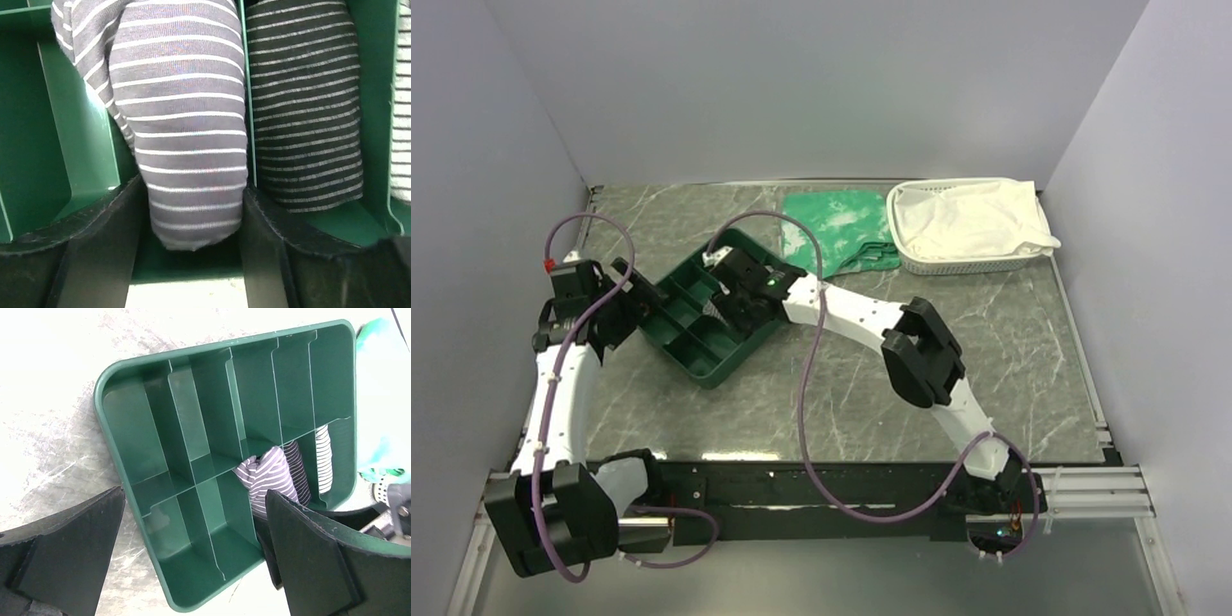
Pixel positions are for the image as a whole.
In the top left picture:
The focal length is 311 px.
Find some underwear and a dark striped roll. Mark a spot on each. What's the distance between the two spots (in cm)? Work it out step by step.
Underwear: pixel (169, 75), depth ≈ 10.3 cm
Dark striped roll: pixel (299, 90), depth ≈ 13.5 cm
Gap in the image plane ≈ 5.4 cm
Depth gap = 13.5 - 10.3 = 3.2 cm
Distance = sqrt(gap in the image plane^2 + depth gap^2) = sqrt(5.4^2 + 3.2^2) = 6.3 cm
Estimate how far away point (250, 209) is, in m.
0.10
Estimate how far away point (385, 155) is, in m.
0.14
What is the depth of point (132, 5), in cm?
10.2
